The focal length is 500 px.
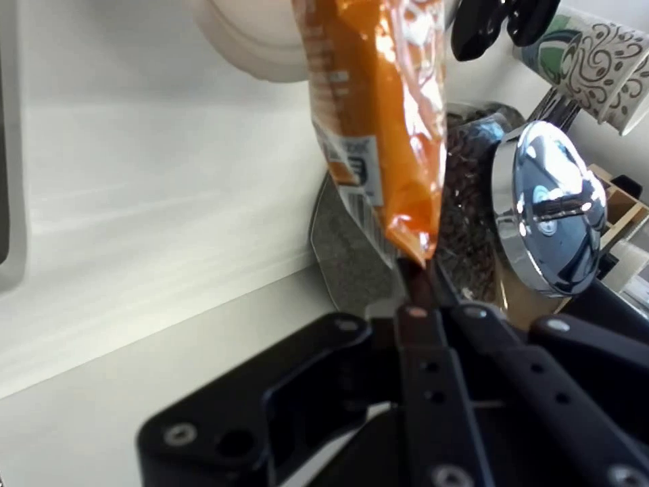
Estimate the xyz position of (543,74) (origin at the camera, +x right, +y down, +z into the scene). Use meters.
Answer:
(0.221, -0.170, 0.501)

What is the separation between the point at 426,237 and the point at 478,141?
0.751 feet

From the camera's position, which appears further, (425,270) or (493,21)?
(493,21)

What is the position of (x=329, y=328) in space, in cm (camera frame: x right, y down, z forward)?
(0.1, 2.0, 11.9)

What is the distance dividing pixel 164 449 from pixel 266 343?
351 mm

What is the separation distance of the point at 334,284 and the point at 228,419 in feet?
1.171

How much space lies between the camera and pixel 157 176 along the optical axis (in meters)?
0.281

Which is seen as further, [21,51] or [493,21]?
[493,21]

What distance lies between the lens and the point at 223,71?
0.865ft

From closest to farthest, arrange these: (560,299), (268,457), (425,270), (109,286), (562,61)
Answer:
1. (268,457)
2. (425,270)
3. (109,286)
4. (560,299)
5. (562,61)

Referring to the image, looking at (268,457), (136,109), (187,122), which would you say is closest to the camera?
(268,457)

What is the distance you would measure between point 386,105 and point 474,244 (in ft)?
0.763

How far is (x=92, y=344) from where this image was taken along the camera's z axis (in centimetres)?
34.7

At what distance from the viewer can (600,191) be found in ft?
1.141

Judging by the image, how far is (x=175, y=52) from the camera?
0.236 meters

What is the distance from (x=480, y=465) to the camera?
0.070 metres

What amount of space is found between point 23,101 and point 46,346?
17.4cm

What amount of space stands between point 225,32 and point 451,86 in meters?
0.327

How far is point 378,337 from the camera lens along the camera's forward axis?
0.126 m

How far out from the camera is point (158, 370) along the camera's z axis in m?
0.374

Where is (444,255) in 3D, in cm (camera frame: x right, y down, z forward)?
(8.6, 0.9, 35.4)

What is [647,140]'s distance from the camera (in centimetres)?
67.8

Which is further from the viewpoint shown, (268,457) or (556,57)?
(556,57)
